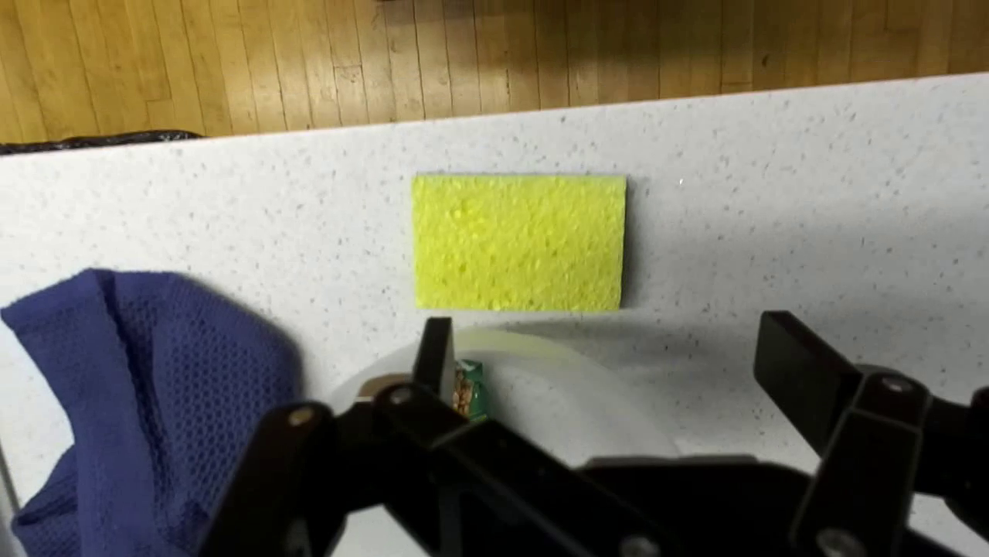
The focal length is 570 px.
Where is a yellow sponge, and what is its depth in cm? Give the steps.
Position in the image: (520, 234)
Edges: (414, 242), (622, 243)
Apparent size = √((622 - 414)² + (243 - 242)²) = 208 px
Real size ≈ 11.2 cm
Depth = focal length × real size / apparent size = 570 × 11.2 / 208 = 30.7 cm
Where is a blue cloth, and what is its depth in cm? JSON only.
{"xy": [166, 368], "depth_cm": 31.6}
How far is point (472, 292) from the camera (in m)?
0.31
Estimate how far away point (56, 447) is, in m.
0.36
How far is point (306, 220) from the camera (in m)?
0.32
